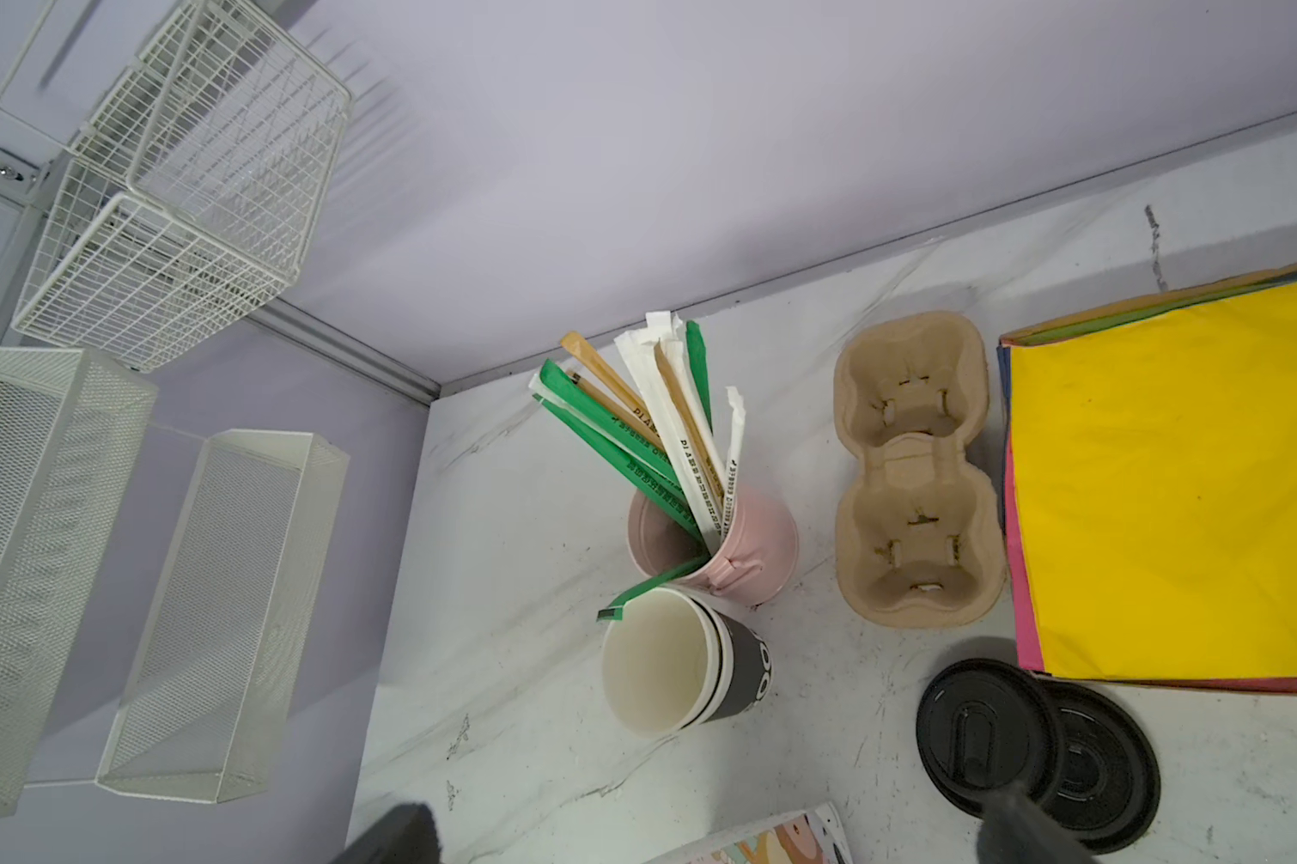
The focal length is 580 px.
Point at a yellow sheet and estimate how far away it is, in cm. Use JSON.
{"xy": [1275, 499], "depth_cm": 29.9}
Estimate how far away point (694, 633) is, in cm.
39.6
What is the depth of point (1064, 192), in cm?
45.1
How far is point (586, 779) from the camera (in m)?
0.529
